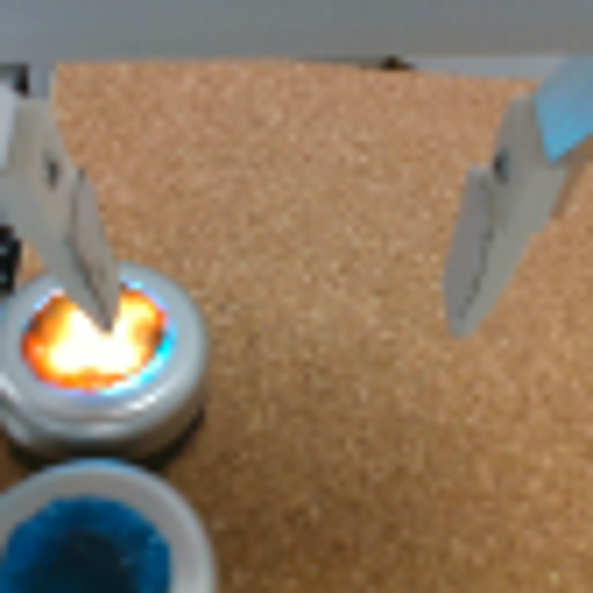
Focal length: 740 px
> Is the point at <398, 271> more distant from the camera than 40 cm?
no
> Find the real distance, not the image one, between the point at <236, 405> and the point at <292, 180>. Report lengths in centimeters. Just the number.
12.3
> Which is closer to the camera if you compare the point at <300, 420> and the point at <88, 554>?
point at <88, 554>
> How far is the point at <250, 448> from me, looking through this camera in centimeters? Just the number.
26.0
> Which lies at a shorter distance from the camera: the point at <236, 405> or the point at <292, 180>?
point at <236, 405>
